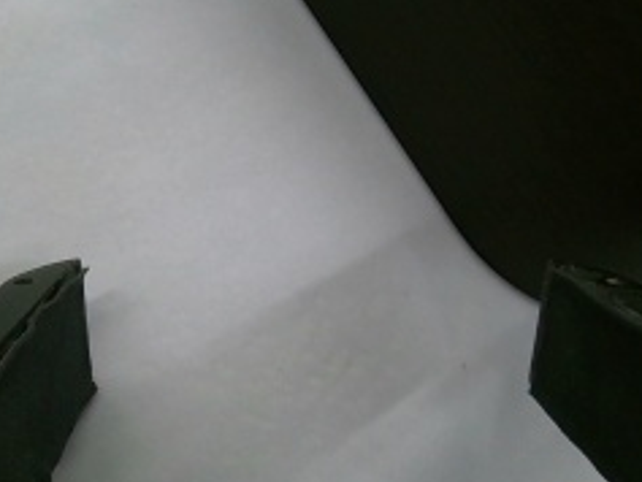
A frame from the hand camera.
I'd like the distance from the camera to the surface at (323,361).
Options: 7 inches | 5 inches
5 inches
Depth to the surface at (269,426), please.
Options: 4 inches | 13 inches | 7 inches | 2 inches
4 inches
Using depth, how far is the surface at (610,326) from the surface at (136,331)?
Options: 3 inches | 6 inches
3 inches
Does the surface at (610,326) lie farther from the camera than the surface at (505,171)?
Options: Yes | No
No
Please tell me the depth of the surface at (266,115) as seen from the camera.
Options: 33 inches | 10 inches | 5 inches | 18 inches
5 inches
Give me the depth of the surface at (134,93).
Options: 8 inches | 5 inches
5 inches
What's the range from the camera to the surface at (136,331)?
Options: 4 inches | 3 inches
4 inches
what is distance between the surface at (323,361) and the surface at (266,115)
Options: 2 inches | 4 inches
2 inches
